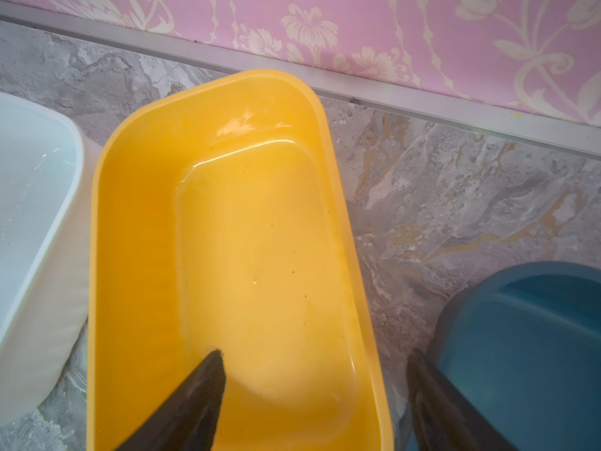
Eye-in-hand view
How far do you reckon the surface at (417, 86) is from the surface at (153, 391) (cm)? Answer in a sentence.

I get 30.6 centimeters.

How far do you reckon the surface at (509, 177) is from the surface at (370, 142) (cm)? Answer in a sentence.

I get 10.4 centimeters.

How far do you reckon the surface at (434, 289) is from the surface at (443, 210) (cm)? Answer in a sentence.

I get 5.4 centimeters.

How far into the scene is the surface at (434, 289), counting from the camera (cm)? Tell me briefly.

About 17.6 centimeters.

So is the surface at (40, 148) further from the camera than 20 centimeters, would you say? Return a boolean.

True

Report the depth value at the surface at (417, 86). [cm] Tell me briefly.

Around 21.9 centimeters.

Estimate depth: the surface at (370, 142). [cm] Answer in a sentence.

I'd estimate 20.6 centimeters.

